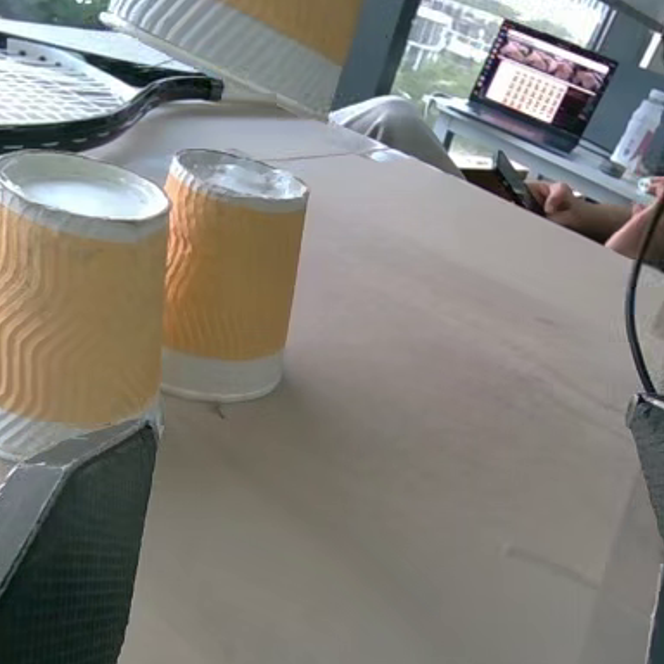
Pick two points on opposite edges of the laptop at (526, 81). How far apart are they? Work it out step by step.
Physical span ≈ 27.2 cm
Edges: (485, 63), (593, 110)
Apparent span = √((593 − 485)² + (110 − 63)²) = 118 px
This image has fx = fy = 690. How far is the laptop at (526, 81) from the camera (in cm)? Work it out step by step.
Distance from the camera = focal length × physical span / apparent span = 690 × 27.2 / 118 = 159.1 cm
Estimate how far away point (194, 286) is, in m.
0.260
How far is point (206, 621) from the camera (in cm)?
19.0
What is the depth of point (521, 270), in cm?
55.7
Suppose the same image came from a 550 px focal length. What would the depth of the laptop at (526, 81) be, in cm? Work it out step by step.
Distance from the camera = focal length × physical span / apparent span = 550 × 27.2 / 118 = 126.8 cm
